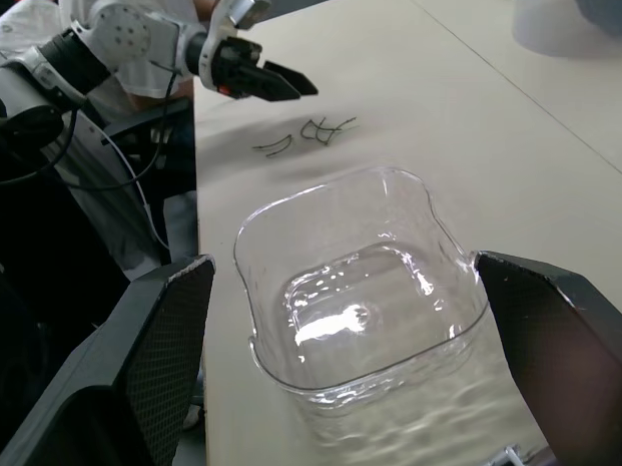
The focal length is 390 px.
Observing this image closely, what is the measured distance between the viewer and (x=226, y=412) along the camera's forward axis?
282 mm

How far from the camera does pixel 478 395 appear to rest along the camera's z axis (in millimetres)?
248

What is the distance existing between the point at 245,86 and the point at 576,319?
0.417 m

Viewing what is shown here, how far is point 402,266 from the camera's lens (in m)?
0.326

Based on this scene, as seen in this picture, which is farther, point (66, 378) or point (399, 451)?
point (399, 451)

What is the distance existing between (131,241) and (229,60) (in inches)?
34.95

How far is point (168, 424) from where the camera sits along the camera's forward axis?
6.9 centimetres

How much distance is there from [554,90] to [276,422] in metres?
0.437

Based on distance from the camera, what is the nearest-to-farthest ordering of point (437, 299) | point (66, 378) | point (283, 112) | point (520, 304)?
point (66, 378) → point (520, 304) → point (437, 299) → point (283, 112)

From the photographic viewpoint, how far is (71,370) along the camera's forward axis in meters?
0.057

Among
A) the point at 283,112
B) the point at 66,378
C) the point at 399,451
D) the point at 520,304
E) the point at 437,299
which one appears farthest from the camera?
the point at 283,112

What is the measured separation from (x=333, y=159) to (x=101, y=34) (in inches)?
10.54

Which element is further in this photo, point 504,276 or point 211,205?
point 211,205

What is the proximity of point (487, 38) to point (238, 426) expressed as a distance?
54.9 centimetres

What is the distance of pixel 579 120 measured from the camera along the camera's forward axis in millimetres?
388

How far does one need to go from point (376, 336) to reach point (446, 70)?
0.368 meters

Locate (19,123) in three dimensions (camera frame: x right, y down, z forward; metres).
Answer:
(-0.289, -0.108, 0.387)

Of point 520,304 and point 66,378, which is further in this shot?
point 520,304

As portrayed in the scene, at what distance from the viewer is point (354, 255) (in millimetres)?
345

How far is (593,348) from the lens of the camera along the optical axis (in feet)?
0.200

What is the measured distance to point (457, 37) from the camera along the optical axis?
0.540 m

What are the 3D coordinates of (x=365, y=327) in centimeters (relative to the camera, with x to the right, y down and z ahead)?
(4.1, 7.2, 29.8)

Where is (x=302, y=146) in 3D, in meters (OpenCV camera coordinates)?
(-0.010, -0.100, 0.459)
